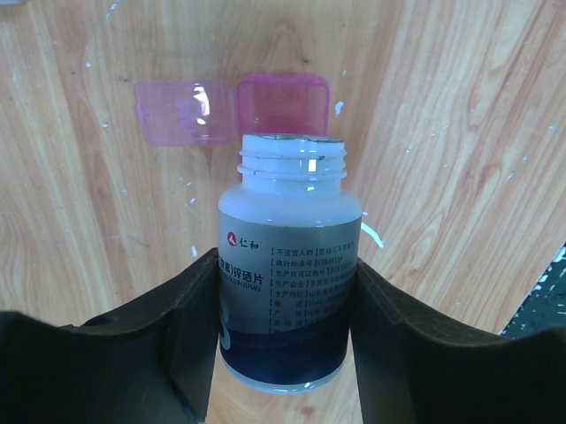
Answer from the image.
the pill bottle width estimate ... 45 mm
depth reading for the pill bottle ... 101 mm
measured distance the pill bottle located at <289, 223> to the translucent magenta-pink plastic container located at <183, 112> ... 77 mm
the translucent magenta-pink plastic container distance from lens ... 144 mm
